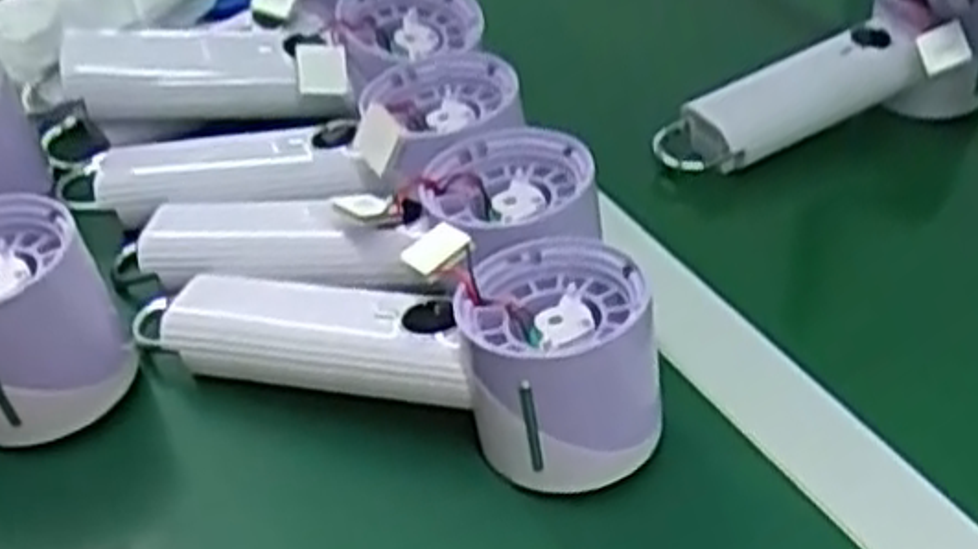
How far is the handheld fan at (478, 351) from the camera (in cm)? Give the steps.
Edge pixels: (138, 345), (649, 290)
Real size ≈ 17.7 cm
Size in the image = √((649 − 138)² + (345 − 290)²) = 514 px
Focal length ≈ 1200 px
Depth = focal length × real size ÷ size in the image = 1200 × 17.7 ÷ 514 = 41.3 cm
